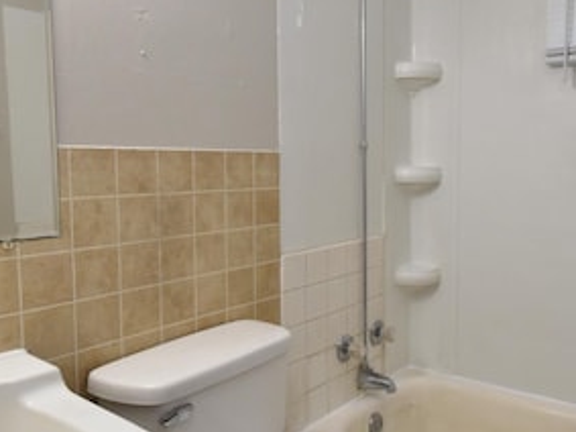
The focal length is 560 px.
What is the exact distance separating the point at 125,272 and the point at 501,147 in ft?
4.26

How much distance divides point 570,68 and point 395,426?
4.31ft

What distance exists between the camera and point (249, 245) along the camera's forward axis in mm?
1470

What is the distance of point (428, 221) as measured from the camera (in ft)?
6.75

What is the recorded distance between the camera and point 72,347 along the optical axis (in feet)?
3.76

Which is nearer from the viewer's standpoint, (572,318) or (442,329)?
(572,318)

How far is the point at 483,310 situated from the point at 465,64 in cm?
88

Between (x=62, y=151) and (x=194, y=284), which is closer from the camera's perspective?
(x=62, y=151)

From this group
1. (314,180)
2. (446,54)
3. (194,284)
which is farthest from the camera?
(446,54)

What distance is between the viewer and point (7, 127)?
107cm

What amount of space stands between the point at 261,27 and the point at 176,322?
2.55 feet

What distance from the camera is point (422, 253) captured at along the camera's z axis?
2084 mm

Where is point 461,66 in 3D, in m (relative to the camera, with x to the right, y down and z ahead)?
(0.62, -0.53, 1.93)

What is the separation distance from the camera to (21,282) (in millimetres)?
1074

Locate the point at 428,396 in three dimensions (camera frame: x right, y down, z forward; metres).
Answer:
(0.51, 0.64, 1.95)

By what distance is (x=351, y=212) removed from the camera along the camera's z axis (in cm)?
179

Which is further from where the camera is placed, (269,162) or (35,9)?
(269,162)

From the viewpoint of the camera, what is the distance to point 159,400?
3.45ft

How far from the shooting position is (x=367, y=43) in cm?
181

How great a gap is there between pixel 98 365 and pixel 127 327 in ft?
0.31

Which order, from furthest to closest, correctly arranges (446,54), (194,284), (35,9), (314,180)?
(446,54)
(314,180)
(194,284)
(35,9)

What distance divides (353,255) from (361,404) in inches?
19.1

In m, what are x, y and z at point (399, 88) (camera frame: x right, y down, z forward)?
(0.42, -0.46, 2.00)
